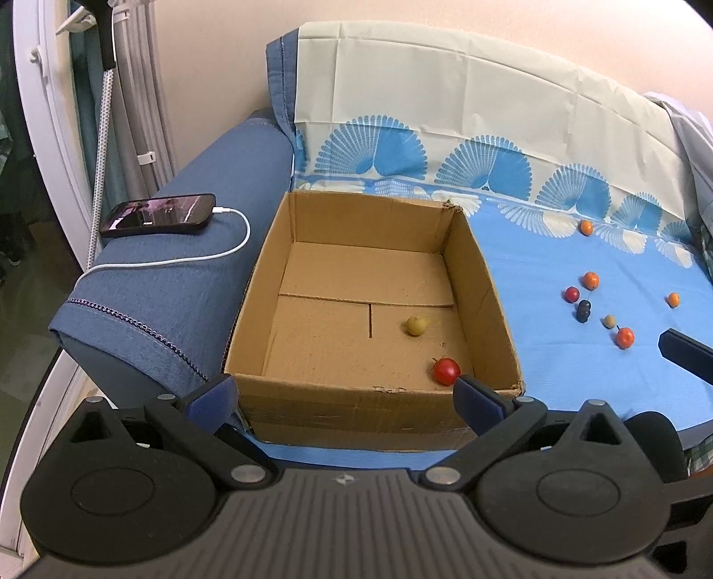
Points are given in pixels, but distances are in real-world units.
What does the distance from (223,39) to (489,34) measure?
75.5cm

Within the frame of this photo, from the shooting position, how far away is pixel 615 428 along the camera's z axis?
65 millimetres

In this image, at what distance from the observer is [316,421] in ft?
1.01

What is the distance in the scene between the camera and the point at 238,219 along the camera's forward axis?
420 millimetres

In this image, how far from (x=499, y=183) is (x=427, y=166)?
0.660ft

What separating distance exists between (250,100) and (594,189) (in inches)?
41.31

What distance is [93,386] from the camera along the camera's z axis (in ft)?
2.69

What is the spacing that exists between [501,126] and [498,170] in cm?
11.6

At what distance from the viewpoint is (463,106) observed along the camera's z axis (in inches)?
26.03

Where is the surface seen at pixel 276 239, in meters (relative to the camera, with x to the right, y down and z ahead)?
(-0.100, -0.080, 0.449)

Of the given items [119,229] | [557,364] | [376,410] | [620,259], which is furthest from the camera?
[620,259]

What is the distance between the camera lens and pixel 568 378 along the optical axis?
41.8 centimetres

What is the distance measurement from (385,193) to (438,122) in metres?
0.22

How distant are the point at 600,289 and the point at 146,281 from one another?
798 millimetres

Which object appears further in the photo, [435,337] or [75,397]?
[75,397]

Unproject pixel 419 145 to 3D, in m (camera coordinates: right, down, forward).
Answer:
(0.171, -0.363, 0.724)

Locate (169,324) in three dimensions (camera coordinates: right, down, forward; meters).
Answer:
(-0.178, 0.027, 0.296)

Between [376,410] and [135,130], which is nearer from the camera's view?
[376,410]

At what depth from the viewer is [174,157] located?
0.96m

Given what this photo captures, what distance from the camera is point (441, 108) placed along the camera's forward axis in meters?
0.67

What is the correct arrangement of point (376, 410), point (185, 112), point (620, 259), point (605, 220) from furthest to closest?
point (185, 112)
point (605, 220)
point (620, 259)
point (376, 410)

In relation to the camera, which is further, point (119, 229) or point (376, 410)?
point (119, 229)

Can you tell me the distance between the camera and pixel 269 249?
416 mm
